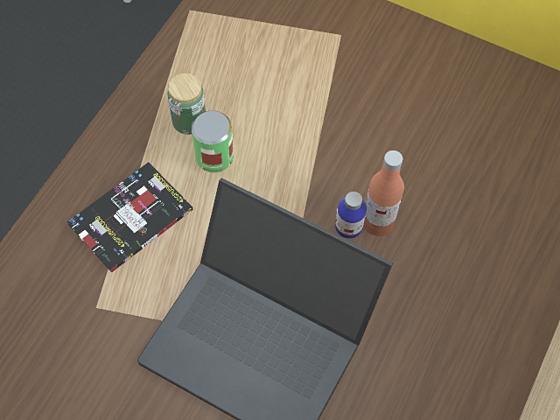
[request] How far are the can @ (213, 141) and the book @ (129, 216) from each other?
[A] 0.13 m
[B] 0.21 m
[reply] B
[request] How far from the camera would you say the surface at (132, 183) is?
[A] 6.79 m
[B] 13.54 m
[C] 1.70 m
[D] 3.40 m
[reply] C
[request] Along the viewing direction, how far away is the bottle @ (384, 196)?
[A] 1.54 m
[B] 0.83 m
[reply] A
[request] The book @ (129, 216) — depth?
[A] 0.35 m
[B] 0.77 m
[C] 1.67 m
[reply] C
